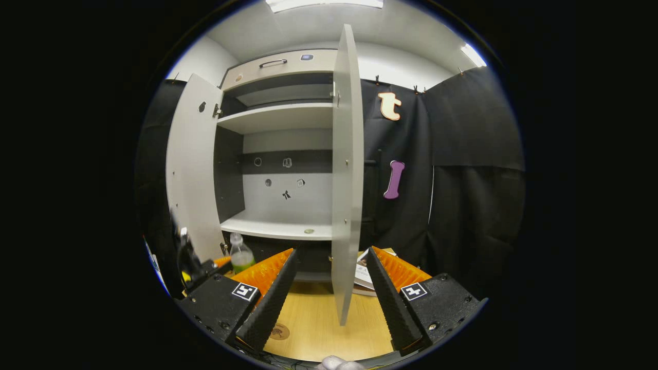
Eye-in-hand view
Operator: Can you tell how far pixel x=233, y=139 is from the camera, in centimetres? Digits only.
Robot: 59.9
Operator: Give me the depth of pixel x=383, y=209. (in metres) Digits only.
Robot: 1.064
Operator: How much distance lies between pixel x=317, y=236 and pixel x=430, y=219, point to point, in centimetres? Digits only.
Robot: 103.0
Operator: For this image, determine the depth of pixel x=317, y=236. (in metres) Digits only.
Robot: 0.507
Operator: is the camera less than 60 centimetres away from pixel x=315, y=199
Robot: no
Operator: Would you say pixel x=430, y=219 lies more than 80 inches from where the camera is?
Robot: no
